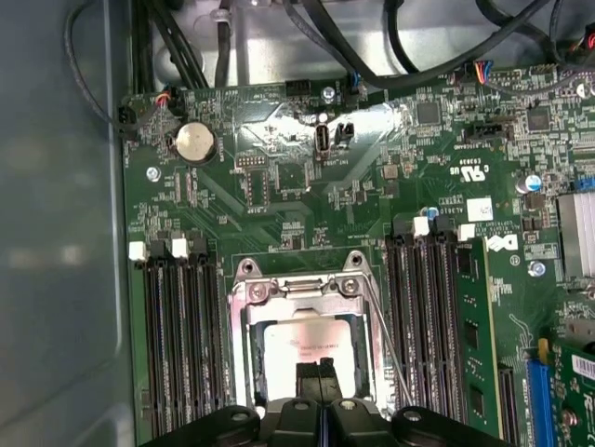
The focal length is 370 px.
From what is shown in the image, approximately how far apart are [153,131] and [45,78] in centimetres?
5.8

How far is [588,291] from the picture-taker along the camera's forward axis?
0.187 m

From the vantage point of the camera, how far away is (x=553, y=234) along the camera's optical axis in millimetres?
190

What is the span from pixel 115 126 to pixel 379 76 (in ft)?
0.424

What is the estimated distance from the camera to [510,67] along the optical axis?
0.640ft

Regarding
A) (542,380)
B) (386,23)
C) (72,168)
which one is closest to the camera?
(72,168)

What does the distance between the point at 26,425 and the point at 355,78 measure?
0.186m

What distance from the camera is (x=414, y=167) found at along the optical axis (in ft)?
0.632

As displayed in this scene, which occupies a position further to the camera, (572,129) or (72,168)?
(572,129)

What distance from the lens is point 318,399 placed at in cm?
12.0

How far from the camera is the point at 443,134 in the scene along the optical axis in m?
0.193

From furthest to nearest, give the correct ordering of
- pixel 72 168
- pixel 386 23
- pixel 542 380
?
pixel 386 23
pixel 542 380
pixel 72 168

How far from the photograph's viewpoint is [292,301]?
0.598ft

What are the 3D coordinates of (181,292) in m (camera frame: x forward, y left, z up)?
(0.187, 0.058, -0.033)

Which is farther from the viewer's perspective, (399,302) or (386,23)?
(386,23)

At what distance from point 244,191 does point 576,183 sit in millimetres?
171

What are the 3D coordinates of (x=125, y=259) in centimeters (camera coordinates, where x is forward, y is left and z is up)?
(18.9, 8.8, -1.6)

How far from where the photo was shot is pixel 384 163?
0.193 metres

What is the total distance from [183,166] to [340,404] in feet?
0.457

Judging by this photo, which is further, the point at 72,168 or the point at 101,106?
the point at 101,106

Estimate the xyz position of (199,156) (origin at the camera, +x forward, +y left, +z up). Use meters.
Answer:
(0.187, 0.049, 0.036)

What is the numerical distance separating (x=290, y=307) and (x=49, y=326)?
100mm

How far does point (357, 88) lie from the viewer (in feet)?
0.588
